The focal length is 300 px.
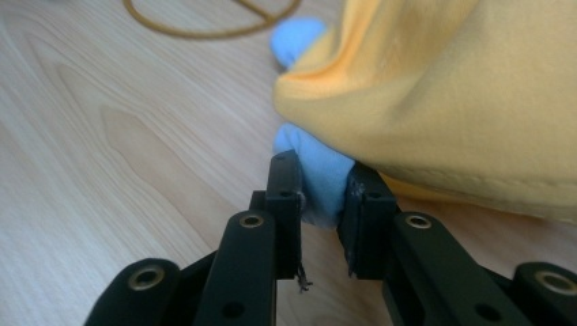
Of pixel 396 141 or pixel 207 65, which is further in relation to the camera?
pixel 207 65

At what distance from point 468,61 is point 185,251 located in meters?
0.133

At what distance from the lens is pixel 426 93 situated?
78 mm

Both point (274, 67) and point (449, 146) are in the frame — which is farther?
point (274, 67)

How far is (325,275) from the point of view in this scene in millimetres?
137

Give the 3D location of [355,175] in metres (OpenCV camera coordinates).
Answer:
(0.021, 0.004, 0.090)

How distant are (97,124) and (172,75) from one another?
0.058 metres

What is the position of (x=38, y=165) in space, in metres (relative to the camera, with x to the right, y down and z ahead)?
(-0.138, 0.001, 0.162)

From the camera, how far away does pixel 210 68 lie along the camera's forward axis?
0.211m

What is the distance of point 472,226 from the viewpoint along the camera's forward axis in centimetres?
15.3

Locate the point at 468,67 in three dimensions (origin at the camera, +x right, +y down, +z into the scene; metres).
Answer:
(0.044, -0.023, 0.071)

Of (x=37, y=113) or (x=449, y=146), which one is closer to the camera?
(x=449, y=146)

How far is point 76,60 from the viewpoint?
21.0cm

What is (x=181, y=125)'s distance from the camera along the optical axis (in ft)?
0.594

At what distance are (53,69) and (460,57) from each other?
247 mm

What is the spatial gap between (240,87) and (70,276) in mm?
140

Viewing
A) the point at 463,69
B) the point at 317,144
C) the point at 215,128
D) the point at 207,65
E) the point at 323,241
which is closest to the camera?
the point at 463,69

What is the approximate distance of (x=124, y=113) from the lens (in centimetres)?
18.5

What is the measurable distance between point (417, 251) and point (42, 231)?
0.549 feet

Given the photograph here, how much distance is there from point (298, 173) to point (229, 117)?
10.7 cm

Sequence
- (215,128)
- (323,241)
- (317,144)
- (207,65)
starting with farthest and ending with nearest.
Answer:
(207,65)
(215,128)
(323,241)
(317,144)

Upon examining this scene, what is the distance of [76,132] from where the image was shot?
17.5 cm

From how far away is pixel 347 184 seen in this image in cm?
9.3
